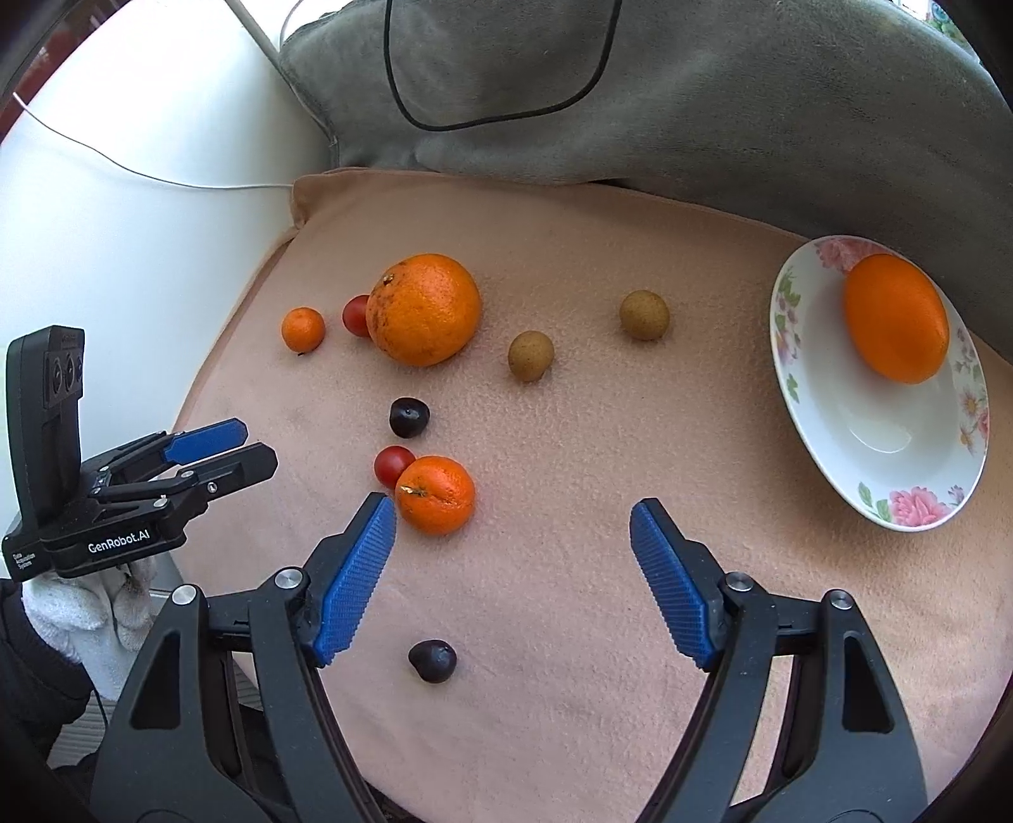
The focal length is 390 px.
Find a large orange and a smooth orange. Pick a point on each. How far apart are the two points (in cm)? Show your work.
Large orange: at (423, 309), depth ≈ 20.4 cm
Smooth orange: at (434, 492), depth ≈ 17.9 cm
Gap in the image plane ≈ 9.3 cm
Depth gap = 20.4 - 17.9 = 2.5 cm
Straight-line distance = sqrt(gap in the image plane^2 + depth gap^2) = sqrt(9.3^2 + 2.5^2) = 9.6 cm
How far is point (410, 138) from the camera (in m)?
0.302
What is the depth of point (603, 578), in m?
0.167
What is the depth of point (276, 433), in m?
0.261
